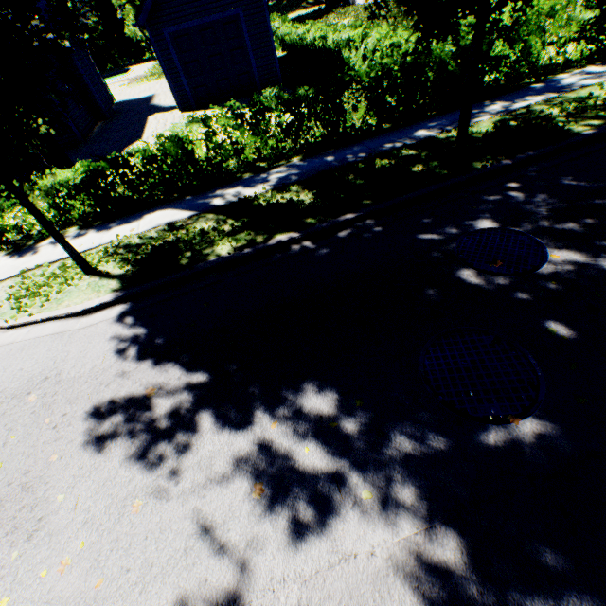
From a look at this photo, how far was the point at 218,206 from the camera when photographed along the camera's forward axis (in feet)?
22.5

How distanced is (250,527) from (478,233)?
4.89m

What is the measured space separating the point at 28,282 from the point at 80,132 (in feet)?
40.2

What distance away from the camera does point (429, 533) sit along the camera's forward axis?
2.39 m

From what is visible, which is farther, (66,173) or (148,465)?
(66,173)

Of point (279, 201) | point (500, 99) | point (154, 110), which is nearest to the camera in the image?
point (279, 201)

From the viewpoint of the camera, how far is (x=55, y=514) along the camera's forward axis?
3.04 metres

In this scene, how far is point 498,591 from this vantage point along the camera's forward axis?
211 centimetres

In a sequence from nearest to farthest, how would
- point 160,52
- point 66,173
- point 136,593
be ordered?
1. point 136,593
2. point 66,173
3. point 160,52

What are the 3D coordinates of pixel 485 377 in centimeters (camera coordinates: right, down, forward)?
(190, 77, 316)

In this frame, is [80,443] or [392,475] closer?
[392,475]

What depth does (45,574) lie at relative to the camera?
269 cm

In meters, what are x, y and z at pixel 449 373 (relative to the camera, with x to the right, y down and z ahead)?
(1.57, 0.76, 3.26)

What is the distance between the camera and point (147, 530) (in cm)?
279

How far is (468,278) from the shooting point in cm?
413

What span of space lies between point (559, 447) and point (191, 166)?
8.58 meters

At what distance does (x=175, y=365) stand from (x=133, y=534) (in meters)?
1.83

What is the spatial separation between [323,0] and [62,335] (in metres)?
54.6

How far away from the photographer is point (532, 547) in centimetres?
223

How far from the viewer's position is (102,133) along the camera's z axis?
15188 mm

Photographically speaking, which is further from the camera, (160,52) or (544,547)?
(160,52)

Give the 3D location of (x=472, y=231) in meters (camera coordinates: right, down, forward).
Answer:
(2.68, -1.13, 4.79)

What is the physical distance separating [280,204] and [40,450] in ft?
17.4
